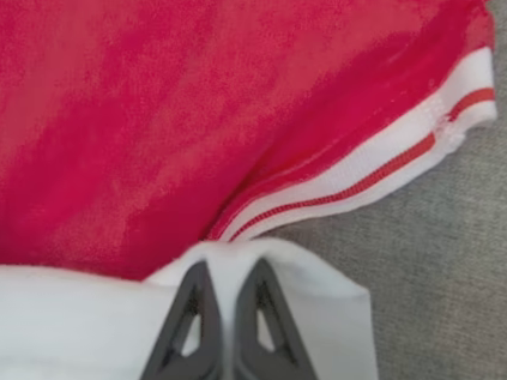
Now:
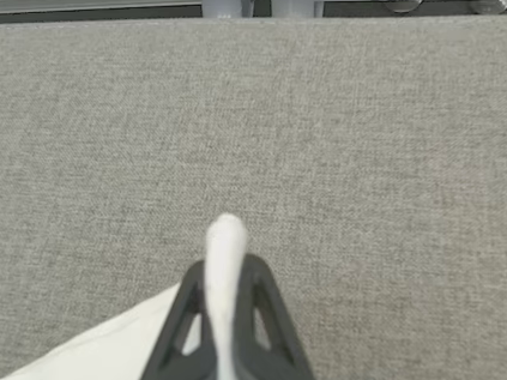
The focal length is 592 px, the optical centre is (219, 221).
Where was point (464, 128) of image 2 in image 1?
out of view
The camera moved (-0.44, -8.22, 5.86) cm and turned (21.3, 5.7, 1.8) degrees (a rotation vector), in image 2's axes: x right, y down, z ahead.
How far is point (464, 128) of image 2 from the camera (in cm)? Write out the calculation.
In image 1: out of view, so can't triangulate
Depth by eye ≈ 16.8 cm
